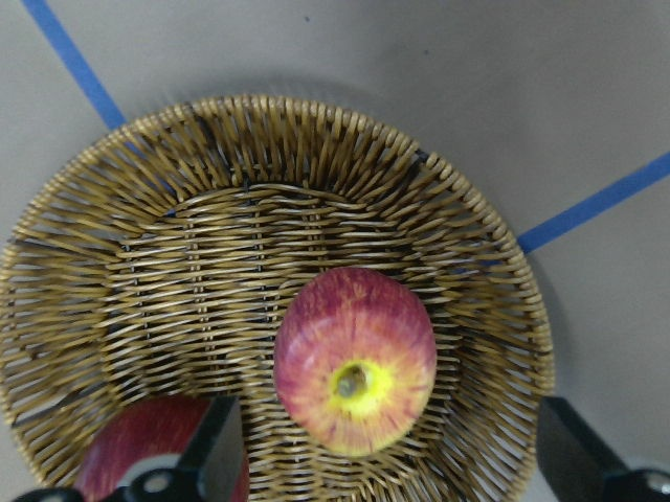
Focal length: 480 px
Question: is point x=163, y=360 further away than 50 cm from cam
Answer: no

Question: distance camera point x=465, y=448
Reply in plain English.
Answer: Roughly 23.6 cm.

Question: At what distance from the camera does point x=421, y=257 appear? Reply in plain English.
Answer: The camera is 22.6 cm from point x=421, y=257.

Question: What's the camera depth reading for point x=168, y=401? Reply in plain English.
Answer: The depth is 21.4 cm.

Question: In this picture, how far from the camera is point x=136, y=201? Reply in plain English.
Answer: 21.8 cm or so.

